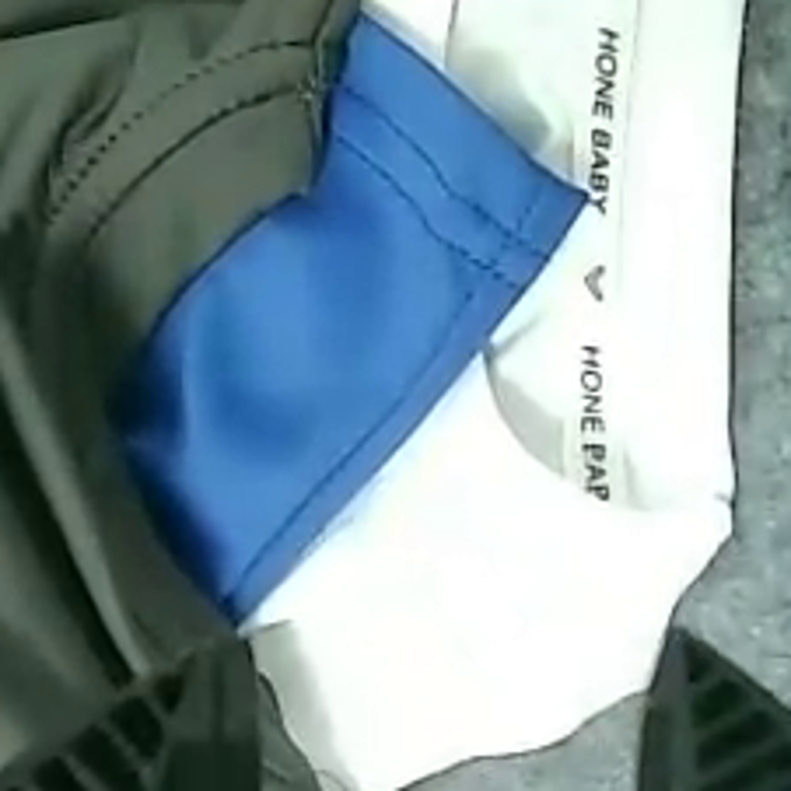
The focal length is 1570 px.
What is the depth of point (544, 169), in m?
0.234
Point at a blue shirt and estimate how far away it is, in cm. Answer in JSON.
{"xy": [316, 309], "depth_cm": 24.5}
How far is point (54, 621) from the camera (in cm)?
22.1
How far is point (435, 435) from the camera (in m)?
0.245
